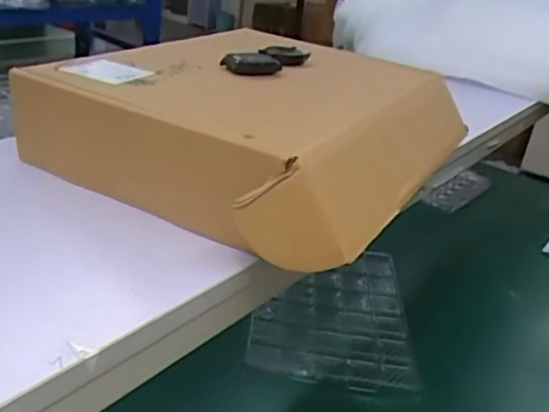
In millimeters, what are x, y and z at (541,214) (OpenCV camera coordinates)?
(831, 27, 1820)

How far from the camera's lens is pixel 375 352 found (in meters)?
1.06

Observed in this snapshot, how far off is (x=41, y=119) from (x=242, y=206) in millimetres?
214

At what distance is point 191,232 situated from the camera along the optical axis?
438 mm

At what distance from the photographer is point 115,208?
1.530 feet

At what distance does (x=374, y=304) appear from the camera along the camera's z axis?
116.5 cm

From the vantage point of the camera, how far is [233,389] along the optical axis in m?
0.95

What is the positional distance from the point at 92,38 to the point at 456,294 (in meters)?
1.76

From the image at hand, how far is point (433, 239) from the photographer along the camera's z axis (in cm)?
154.9

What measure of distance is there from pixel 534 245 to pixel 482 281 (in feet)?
1.00

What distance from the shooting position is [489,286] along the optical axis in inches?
59.06

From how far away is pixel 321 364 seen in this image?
1000 millimetres

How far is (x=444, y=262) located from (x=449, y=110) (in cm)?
94.3

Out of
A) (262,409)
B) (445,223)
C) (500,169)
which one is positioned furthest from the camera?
(500,169)

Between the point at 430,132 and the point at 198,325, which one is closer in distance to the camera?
the point at 198,325

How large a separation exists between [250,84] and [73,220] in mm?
212

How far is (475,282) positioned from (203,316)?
1.29m

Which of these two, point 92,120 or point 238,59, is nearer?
point 92,120

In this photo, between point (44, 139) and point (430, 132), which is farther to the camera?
point (430, 132)

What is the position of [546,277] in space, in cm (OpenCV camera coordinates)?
(67.8, 17.7, 145.1)

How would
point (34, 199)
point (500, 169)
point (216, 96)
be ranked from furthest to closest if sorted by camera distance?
point (500, 169) > point (216, 96) > point (34, 199)

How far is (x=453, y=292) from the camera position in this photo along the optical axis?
1480 mm

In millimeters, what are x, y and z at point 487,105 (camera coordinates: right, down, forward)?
(361, -169, 990)
